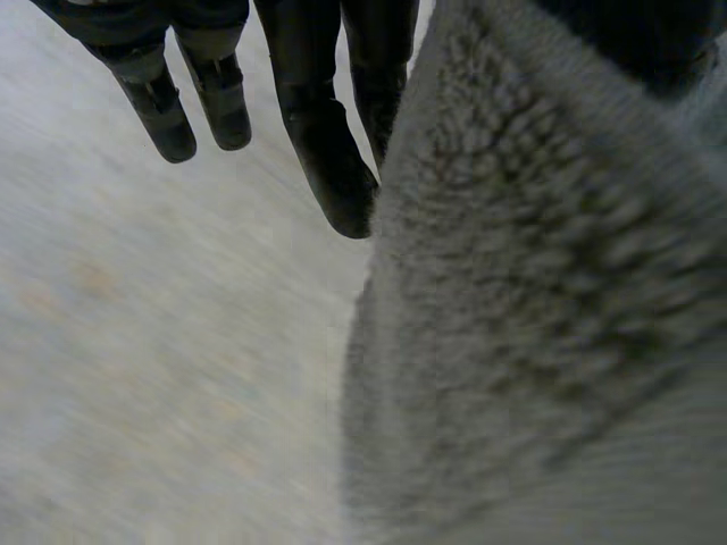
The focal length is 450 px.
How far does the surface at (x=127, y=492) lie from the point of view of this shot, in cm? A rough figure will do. About 48 centimetres.
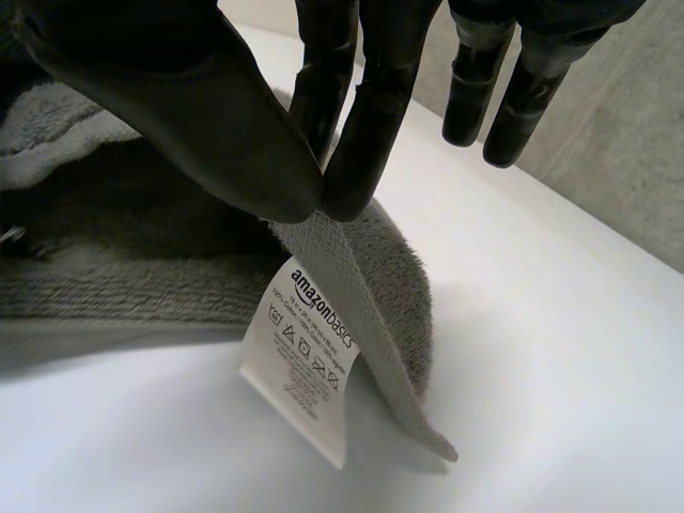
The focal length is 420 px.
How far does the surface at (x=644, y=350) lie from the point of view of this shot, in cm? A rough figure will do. About 34 centimetres.
